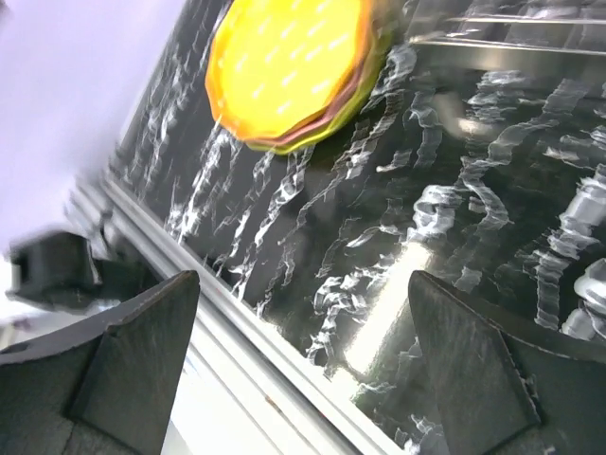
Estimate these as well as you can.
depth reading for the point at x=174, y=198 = 513 mm
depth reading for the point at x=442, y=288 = 120 mm
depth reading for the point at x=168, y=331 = 117 mm
